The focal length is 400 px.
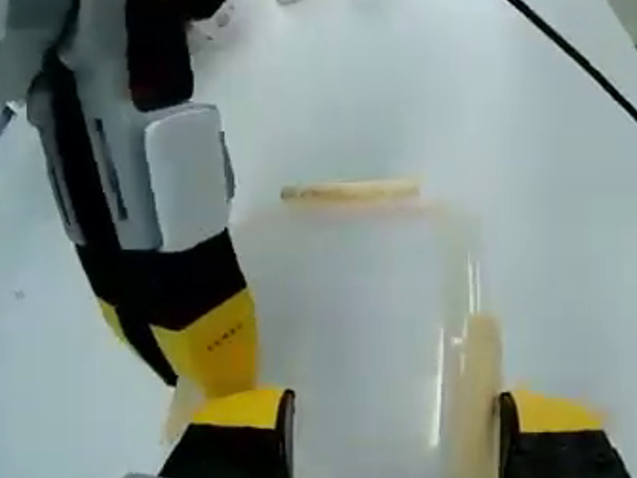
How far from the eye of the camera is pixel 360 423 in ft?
0.619

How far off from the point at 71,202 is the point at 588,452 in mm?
161

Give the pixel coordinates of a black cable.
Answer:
(559, 40)

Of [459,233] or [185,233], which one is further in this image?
[459,233]

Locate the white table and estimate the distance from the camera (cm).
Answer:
(426, 59), 32.2 cm

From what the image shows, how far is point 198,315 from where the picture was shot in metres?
0.104

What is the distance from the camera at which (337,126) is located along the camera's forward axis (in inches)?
12.21

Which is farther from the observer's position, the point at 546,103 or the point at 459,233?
the point at 546,103

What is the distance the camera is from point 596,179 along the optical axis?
207mm

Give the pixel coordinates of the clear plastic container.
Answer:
(369, 345)

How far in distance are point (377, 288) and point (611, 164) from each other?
17.3 centimetres

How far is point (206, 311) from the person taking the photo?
0.106 metres

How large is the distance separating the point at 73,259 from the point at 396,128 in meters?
0.328

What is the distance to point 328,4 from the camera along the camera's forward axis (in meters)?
0.451

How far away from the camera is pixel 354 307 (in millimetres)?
224

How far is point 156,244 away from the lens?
0.088 metres

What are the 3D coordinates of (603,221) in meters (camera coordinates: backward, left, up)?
(-0.191, -0.164, 0.007)

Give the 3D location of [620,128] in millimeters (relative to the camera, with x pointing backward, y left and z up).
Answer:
(-217, -210, 76)

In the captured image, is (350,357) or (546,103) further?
(546,103)

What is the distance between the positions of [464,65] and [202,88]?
0.289 meters
